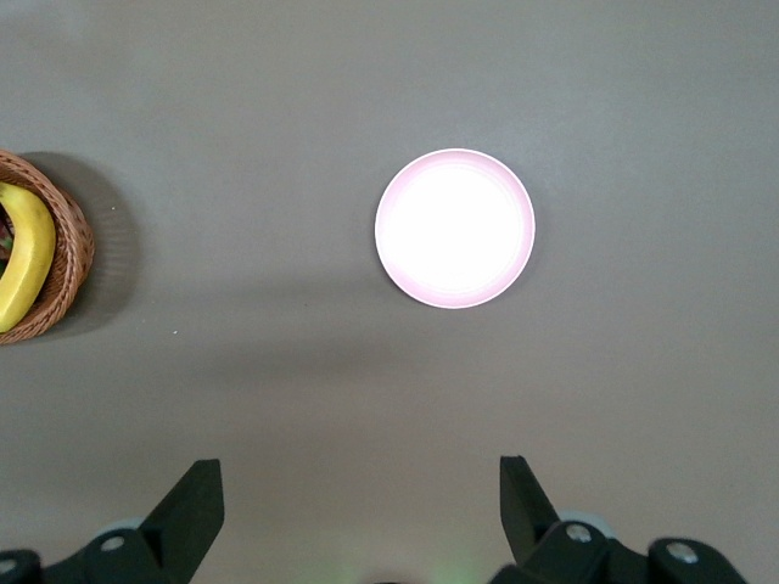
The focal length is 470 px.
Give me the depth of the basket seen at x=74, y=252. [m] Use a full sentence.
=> In camera coordinates, the basket seen at x=74, y=252 has a depth of 0.571 m.
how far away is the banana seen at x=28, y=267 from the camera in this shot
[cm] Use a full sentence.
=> From the lens, the banana seen at x=28, y=267 is about 58.2 cm away.
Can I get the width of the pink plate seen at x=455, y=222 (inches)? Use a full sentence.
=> The pink plate seen at x=455, y=222 has a width of 7.7 in.
